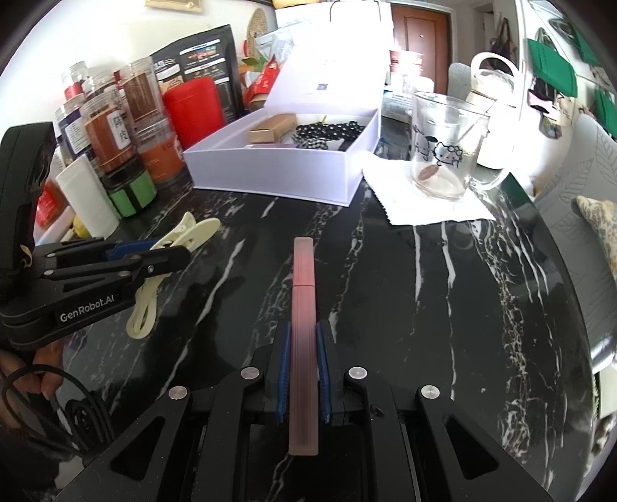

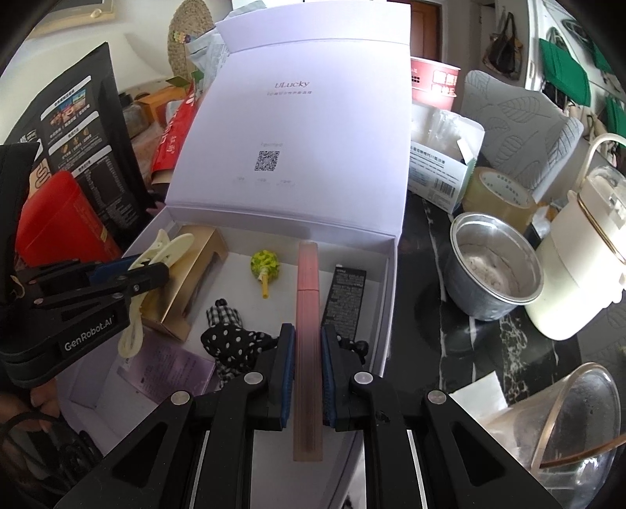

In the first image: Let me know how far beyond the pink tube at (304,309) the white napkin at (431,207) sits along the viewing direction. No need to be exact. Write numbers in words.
nine centimetres

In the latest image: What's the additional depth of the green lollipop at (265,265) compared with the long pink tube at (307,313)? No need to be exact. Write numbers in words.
seven centimetres

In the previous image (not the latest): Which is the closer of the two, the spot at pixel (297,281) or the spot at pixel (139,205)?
the spot at pixel (297,281)

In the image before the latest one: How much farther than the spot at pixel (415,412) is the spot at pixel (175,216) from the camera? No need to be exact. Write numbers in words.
twenty-one centimetres

